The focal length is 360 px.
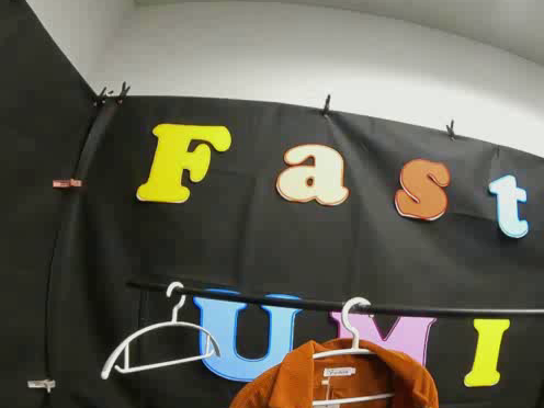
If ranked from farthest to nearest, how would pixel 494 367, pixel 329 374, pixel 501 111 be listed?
pixel 501 111 → pixel 494 367 → pixel 329 374

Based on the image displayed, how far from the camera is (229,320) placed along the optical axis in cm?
94.9

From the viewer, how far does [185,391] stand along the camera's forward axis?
88.9 centimetres

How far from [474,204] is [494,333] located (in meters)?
0.518

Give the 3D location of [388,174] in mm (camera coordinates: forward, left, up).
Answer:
(1122, -384, 117)

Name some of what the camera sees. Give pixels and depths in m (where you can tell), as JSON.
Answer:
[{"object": "black rail", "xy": [487, 312], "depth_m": 0.410}, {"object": "white hanger", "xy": [353, 348]}, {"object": "empty hanger", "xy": [158, 347]}]

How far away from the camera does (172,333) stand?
94.3 centimetres

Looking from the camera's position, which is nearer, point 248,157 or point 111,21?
point 248,157

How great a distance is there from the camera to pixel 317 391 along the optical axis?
0.473 meters

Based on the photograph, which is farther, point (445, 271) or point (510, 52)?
point (510, 52)

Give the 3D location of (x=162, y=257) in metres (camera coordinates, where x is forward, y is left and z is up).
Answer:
(1.022, 0.335, -0.172)

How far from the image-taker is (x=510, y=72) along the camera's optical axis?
1641mm

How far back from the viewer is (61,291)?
37.88 inches

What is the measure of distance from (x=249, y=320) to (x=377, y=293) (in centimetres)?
39.8

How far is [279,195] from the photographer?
1.088m

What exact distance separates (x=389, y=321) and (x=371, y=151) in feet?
2.101

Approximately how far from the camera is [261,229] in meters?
1.050

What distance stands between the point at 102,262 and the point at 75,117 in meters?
0.585
